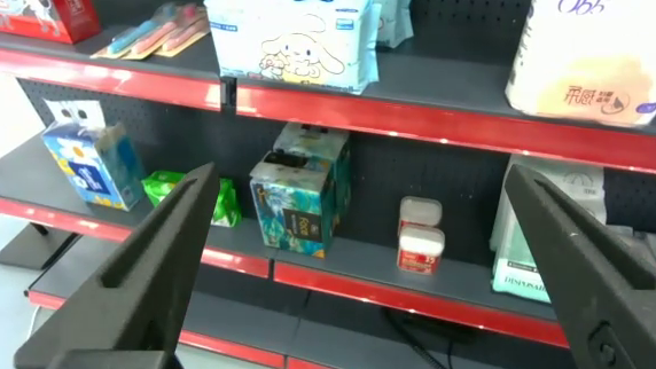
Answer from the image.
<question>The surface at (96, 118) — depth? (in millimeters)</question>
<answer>Roughly 769 millimeters.</answer>
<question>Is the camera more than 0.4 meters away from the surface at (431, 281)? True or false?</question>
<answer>True.</answer>
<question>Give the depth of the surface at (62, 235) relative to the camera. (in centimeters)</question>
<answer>Roughly 138.2 centimeters.</answer>
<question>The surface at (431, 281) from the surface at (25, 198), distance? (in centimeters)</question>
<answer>Roughly 94.4 centimeters.</answer>
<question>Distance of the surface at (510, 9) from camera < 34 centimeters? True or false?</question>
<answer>False.</answer>
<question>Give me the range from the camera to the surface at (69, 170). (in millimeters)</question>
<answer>Roughly 815 millimeters.</answer>
